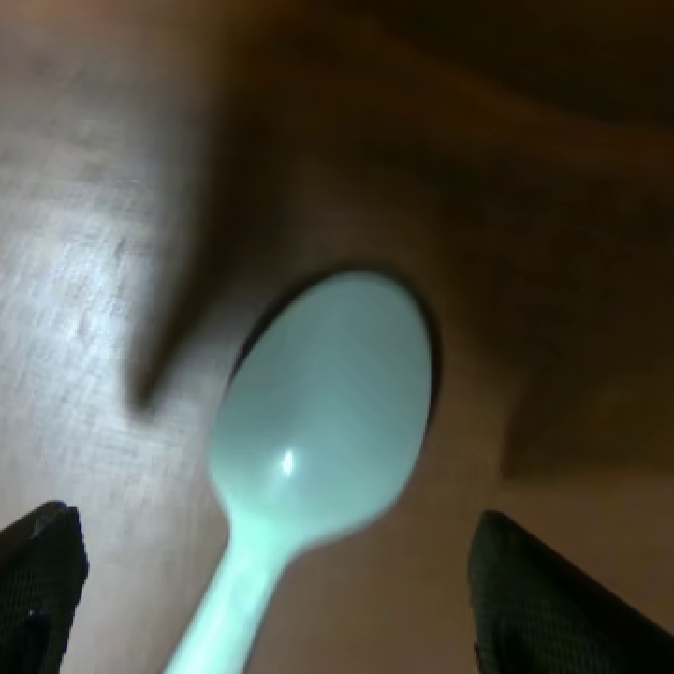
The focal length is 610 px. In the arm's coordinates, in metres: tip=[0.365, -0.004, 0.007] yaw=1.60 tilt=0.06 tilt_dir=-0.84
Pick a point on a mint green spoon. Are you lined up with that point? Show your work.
Mint green spoon: pixel (321, 422)
Spot straight below the gripper: (270, 503)
Error right in the image ≈ 0.008 m
Error up in the image ≈ 0.018 m
Image right, in the arm's axes = (cos(yaw), sin(yaw)) = (cos(1.60), sin(1.60)) = (-0.029, 1.000)
Image up, in the arm's axes = (-sin(yaw), cos(yaw)) = (-1.000, -0.029)
Move = error right × image right + error up × image up = 0.008 × (-0.029, 1.000) + 0.018 × (-1.000, -0.029) = (-0.018, 0.007) m
Goal = tip + move = (0.365, -0.004) + (-0.018, 0.007) = (0.347, 0.003) m
Distance to move = √((-0.018)² + 0.007²) = 0.019 m
Lined up (within 0.02 m)? 0.019 < 0.02, so yes
